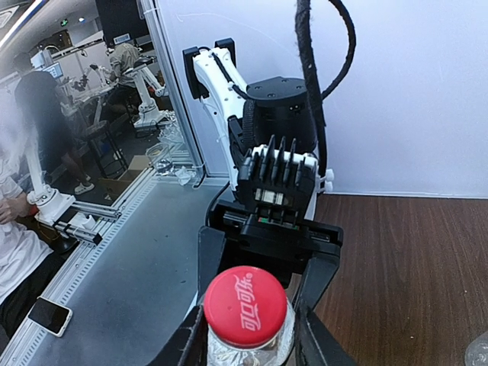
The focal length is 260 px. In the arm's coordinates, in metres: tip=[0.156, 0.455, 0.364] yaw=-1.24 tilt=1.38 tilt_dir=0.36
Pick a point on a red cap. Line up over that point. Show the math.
Red cap: at (245, 304)
Going straight down, the gripper lands at: (252, 320)
Error right in the picture ≈ 0.001 m
Error up in the picture ≈ -0.003 m
Picture right, in the arm's axes = (cos(yaw), sin(yaw)) = (cos(-1.24), sin(-1.24)) = (0.325, -0.946)
Picture up, in the arm's axes = (-sin(yaw), cos(yaw)) = (0.946, 0.325)
Move = error right × picture right + error up × picture up = 0.001 × (0.325, -0.946) + (-0.003) × (0.946, 0.325) = (-0.003, -0.002) m
Goal = tip + move = (0.156, 0.455) + (-0.003, -0.002) = (0.153, 0.453) m
Distance to move = √((-0.003)² + (-0.002)²) = 0.004 m
Already lined up (within 0.02 m)? 0.004 < 0.02, so yes
